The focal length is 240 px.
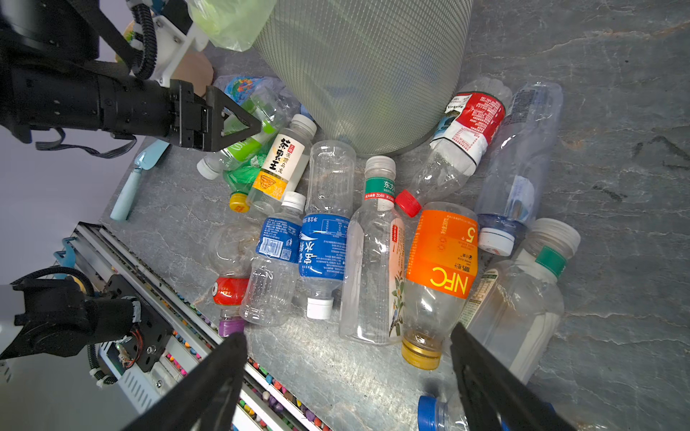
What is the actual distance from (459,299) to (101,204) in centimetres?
77.7

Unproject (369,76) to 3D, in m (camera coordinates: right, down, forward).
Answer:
(0.019, -0.108, 0.213)

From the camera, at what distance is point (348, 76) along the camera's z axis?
0.690 feet

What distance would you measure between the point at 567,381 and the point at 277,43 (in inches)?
15.17

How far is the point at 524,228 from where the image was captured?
244mm

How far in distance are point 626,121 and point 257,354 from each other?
528 mm

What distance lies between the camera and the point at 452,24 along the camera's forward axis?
21.1 cm

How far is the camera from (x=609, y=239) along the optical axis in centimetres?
24.9

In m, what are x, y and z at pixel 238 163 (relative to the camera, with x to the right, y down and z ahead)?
(-0.170, -0.064, 0.374)

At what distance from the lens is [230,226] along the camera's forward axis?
34.8 centimetres

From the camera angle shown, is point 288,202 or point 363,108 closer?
point 363,108

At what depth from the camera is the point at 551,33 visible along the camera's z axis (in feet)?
1.067

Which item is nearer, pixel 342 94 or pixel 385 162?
pixel 342 94

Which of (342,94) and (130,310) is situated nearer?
(342,94)

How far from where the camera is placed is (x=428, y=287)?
0.244 m

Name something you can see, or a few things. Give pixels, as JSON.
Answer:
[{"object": "tall clear bottle", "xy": [373, 261]}]

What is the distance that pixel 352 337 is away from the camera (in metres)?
0.244

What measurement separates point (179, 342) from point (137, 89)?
354mm
